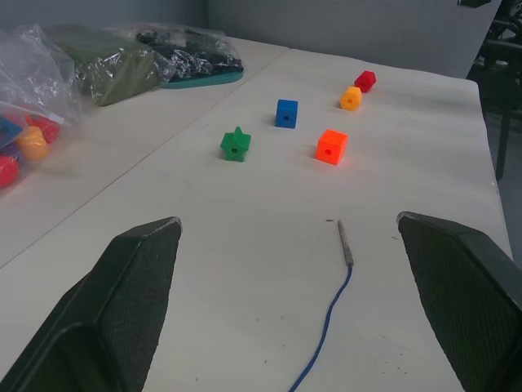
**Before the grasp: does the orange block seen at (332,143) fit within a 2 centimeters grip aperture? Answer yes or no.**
No.

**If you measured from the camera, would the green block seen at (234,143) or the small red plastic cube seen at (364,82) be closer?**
The green block.

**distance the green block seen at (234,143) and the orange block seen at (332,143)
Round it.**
11 centimeters.

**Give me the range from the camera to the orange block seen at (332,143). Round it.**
37 centimeters.

